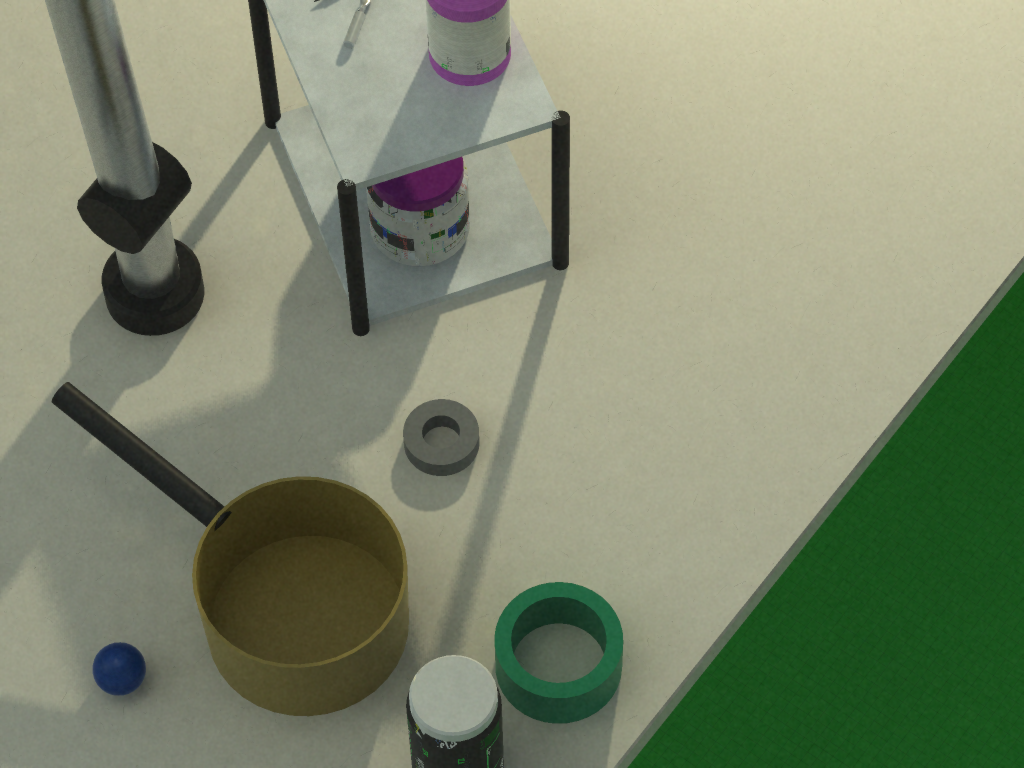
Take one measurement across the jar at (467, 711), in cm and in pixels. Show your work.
Physical span ~ 7.1 cm
Endpoints: (407, 713), (501, 710)
Apparent span = sqrt((501 - 407)**2 + (713 - 710)**2) = 94 px
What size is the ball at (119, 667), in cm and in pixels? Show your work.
Physical span ~ 4.2 cm
Endpoints: (119, 642), (119, 695)
Apparent span = 695 - 642 = 53 px
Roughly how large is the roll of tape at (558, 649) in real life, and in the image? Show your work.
Physical span ~ 11.3 cm
Endpoints: (558, 582), (558, 723)
Apparent span = 723 - 582 = 141 px
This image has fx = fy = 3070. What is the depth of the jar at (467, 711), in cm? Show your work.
Distance = focal length * physical span / apparent span = 3070 * 7.1 / 94 = 231.9 cm
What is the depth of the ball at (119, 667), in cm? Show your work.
Distance = focal length * physical span / apparent span = 3070 * 4.2 / 53 = 243.3 cm
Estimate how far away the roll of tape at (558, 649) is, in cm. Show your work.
Distance = focal length * physical span / apparent span = 3070 * 11.3 / 141 = 246.0 cm
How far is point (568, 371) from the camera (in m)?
2.621
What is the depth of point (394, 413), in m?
2.602
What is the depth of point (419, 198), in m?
2.584
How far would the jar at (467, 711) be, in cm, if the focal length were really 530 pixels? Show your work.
Distance = focal length * physical span / apparent span = 530 * 7.1 / 94 = 40.0 cm
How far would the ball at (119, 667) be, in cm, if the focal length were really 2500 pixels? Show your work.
Distance = focal length * physical span / apparent span = 2500 * 4.2 / 53 = 198.1 cm
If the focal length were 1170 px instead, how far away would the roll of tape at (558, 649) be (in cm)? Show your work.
Distance = focal length * physical span / apparent span = 1170 * 11.3 / 141 = 93.8 cm
